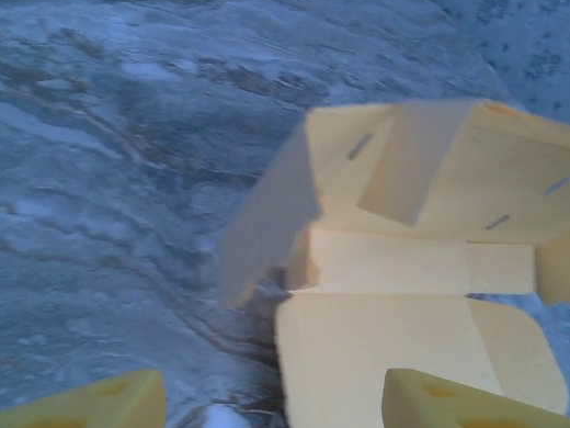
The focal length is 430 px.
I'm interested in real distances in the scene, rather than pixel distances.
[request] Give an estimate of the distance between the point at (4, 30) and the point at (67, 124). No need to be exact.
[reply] 73 mm.
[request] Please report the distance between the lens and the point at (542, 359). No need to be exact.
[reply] 292 mm.
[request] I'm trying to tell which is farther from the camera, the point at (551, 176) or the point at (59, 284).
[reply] The point at (551, 176).
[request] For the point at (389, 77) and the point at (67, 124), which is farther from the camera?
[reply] The point at (389, 77).
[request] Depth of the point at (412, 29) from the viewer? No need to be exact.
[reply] 554 mm.
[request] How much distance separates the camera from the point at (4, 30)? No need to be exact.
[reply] 244 mm.
